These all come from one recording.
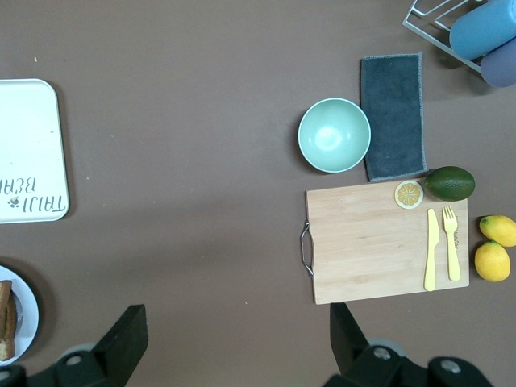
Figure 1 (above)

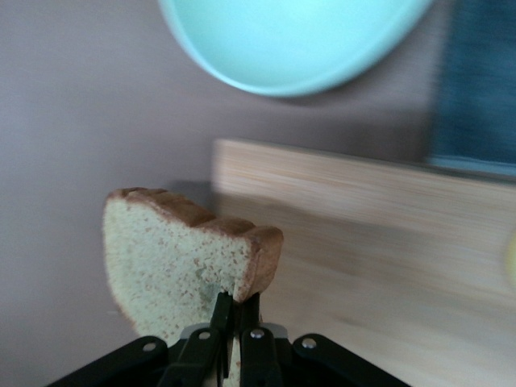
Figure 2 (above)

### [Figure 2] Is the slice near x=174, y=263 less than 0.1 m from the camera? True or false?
false

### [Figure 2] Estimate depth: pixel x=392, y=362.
0.201 m

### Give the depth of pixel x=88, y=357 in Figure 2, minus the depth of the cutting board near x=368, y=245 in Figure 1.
-0.227 m

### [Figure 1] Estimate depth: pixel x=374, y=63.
0.596 m

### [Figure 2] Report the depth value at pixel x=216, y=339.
0.115 m

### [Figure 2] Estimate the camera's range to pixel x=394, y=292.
0.188 m

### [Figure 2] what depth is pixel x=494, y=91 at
0.147 m

